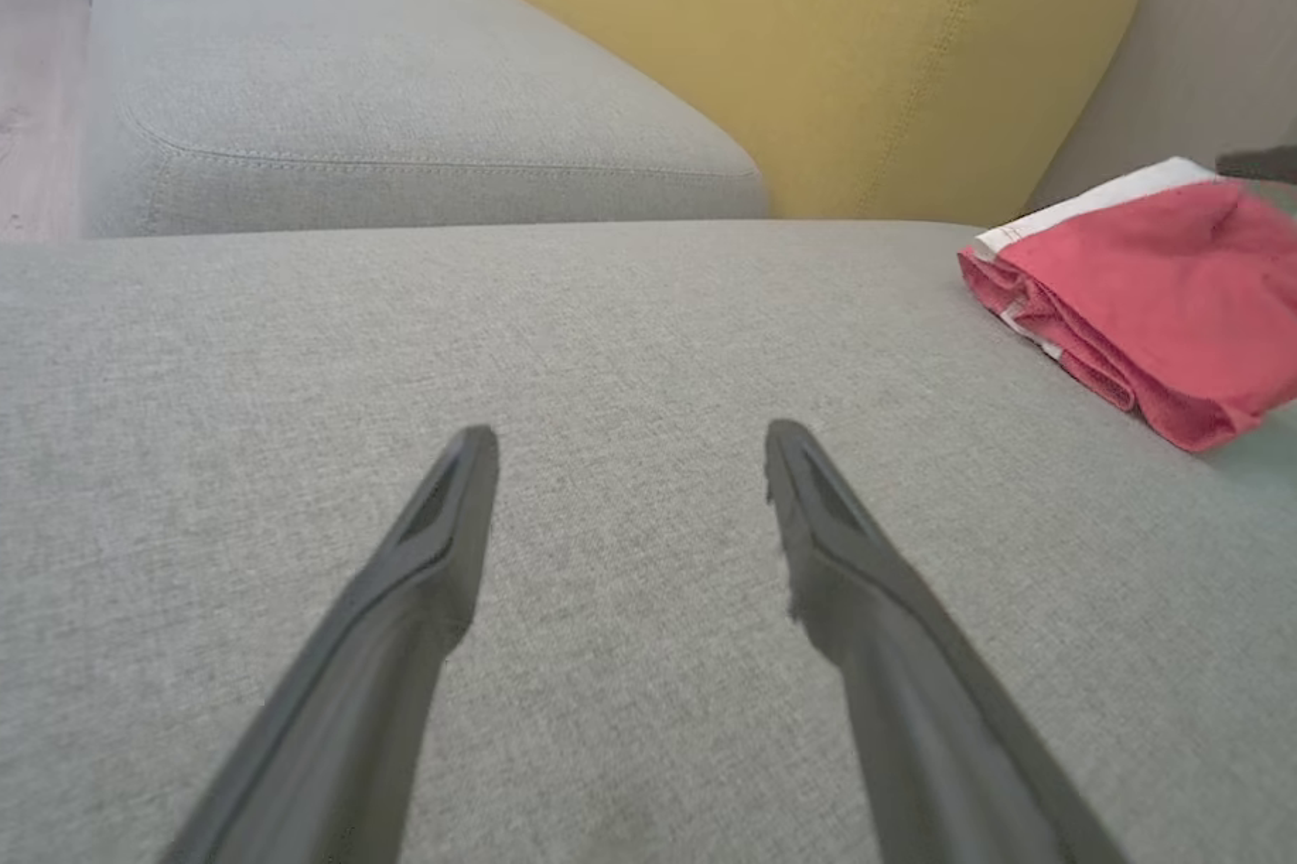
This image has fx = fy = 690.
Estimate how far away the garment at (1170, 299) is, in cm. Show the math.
Actual size: about 12.5 cm
Edges: (1096, 393), (1253, 194)
Size in the image = sqrt((1253 - 1096)^2 + (393 - 194)^2) = 253 px
Depth = focal length * actual size / size in the image = 690 * 12.5 / 253 = 34.1 cm
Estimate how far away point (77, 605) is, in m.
0.132
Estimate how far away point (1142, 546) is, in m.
0.232
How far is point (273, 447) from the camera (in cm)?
17.5
